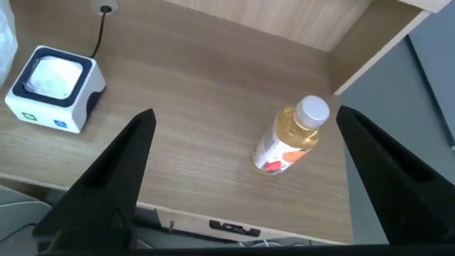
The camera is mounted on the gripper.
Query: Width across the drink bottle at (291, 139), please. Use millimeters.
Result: 65 mm
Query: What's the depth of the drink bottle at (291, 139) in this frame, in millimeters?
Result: 321 mm
